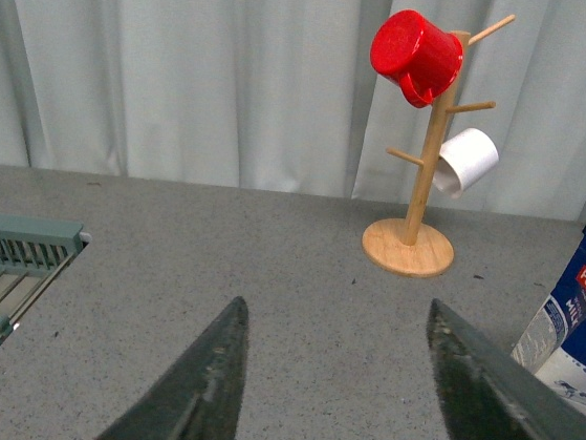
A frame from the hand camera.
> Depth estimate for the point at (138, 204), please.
Its depth is about 67 cm.
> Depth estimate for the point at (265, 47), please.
Its depth is about 62 cm.
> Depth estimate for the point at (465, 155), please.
Its depth is about 52 cm.
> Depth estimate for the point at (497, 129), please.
Its depth is about 64 cm.
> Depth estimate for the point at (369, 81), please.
Its depth is about 63 cm.
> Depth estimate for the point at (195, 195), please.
Its depth is about 70 cm.
